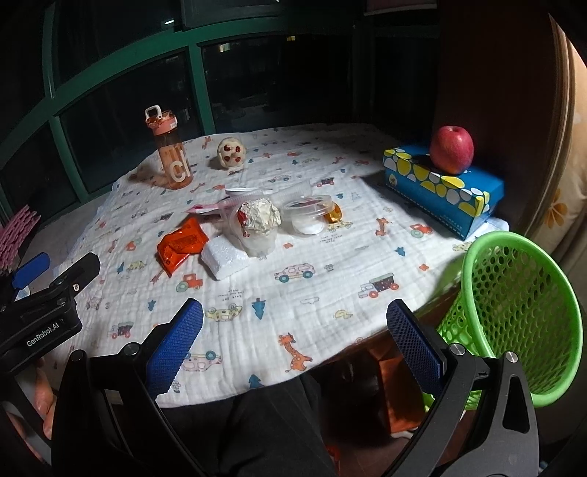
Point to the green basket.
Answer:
(520,312)

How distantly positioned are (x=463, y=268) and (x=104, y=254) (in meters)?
0.643

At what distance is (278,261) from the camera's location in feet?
1.069

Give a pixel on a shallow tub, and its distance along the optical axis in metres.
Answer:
[307,217], 0.342 metres

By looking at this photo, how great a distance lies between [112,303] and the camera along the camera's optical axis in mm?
275

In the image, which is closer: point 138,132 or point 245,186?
point 245,186

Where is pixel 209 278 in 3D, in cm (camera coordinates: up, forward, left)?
(-6.1, 31.0, 12.6)

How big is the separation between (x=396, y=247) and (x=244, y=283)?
0.225 meters

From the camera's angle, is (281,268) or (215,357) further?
(281,268)

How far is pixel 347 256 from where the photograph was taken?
317mm

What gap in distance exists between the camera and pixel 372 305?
9.74 inches

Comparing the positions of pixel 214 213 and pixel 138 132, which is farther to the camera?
pixel 138 132

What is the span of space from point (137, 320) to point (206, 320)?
0.387 ft

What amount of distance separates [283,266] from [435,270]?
0.216 meters

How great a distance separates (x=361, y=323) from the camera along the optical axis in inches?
8.95

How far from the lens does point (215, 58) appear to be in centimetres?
54.5

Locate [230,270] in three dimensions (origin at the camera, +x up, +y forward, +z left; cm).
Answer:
(-4.7, 30.6, 9.1)

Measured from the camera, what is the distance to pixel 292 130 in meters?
0.769

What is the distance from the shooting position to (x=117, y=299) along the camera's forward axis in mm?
282
